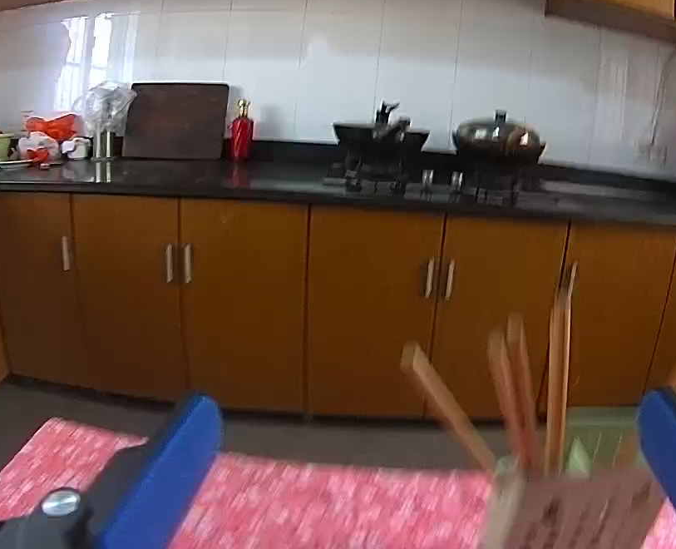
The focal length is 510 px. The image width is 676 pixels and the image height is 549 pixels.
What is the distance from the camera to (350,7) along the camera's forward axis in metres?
1.76

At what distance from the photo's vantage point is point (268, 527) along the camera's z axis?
16.11 inches

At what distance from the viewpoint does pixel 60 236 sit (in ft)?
4.80

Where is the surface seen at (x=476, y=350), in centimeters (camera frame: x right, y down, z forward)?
(41.8, 23.6, 151.7)

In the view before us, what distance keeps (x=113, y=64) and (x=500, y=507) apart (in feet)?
6.98

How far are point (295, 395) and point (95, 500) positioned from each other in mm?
1551

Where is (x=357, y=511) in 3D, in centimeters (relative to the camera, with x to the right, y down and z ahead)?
(1.1, 21.6, 43.5)

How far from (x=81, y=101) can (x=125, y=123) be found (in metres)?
0.30

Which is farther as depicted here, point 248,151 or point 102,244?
point 248,151

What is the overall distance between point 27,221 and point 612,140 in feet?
7.30

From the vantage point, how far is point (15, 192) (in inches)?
56.26

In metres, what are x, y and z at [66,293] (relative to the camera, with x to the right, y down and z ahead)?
(-0.904, 0.068, 1.518)

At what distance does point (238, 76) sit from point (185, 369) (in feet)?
3.59

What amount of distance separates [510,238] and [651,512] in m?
1.18

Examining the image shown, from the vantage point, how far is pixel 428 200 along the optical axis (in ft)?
4.56

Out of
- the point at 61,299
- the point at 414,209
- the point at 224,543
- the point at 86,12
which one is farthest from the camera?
the point at 86,12

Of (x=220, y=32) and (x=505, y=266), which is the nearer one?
(x=505, y=266)

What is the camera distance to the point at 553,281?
1442 mm

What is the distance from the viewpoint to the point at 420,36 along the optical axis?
177.9cm

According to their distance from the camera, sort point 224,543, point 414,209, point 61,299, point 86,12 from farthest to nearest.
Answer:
point 86,12 → point 61,299 → point 414,209 → point 224,543

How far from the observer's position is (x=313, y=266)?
4.770 feet

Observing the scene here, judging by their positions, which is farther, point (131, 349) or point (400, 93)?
point (400, 93)

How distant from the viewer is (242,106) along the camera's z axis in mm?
1852
